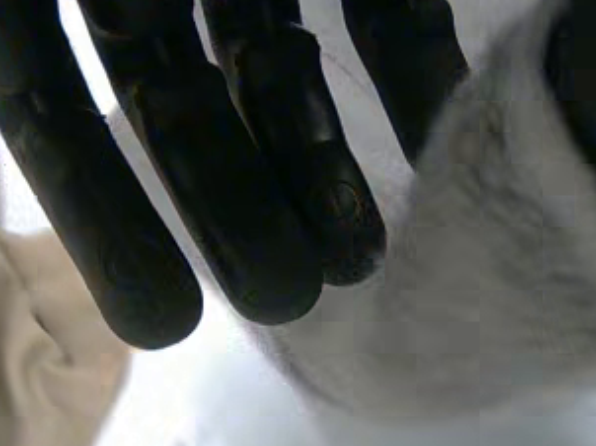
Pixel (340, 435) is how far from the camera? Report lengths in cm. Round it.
25 cm
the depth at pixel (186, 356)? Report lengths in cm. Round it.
29 cm
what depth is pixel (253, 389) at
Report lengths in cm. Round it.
27 cm
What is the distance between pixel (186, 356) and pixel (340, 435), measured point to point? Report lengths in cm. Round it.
7 cm
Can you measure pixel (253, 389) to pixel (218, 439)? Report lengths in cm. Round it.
2 cm
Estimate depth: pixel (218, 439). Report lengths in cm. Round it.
26 cm
